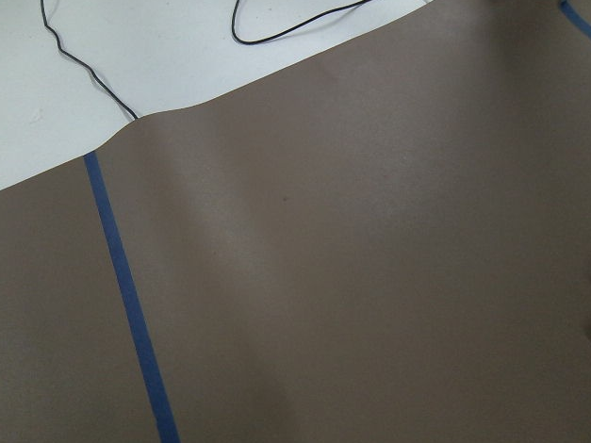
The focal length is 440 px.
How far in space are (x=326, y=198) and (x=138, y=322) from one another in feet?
0.484

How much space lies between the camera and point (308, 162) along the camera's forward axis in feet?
1.050

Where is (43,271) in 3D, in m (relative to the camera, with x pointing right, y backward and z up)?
(-0.174, -0.303, -0.035)

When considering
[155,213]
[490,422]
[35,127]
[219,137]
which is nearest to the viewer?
[490,422]

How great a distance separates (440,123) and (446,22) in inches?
4.31

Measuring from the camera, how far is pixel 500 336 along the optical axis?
0.812 feet

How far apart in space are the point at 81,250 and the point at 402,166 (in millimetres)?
233

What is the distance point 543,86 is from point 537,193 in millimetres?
96

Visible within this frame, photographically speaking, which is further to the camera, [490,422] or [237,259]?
[237,259]

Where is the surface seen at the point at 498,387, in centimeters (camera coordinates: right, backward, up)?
(10.9, -23.5, -8.9)

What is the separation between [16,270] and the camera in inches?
12.05

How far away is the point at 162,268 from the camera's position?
0.293 m

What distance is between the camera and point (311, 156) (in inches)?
12.69

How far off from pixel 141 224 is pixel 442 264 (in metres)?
0.206

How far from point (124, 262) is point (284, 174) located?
0.412ft

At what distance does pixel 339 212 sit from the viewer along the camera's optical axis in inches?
11.70

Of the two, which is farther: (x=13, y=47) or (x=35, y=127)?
(x=13, y=47)

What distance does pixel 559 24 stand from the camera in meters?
0.354

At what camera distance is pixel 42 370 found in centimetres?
26.9

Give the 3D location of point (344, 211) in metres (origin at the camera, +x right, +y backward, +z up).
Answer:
(0.033, -0.297, 0.007)

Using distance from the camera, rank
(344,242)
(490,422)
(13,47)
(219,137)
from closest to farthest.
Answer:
1. (490,422)
2. (344,242)
3. (219,137)
4. (13,47)

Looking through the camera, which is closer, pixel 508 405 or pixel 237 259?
pixel 508 405

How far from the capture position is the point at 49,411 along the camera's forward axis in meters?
0.257
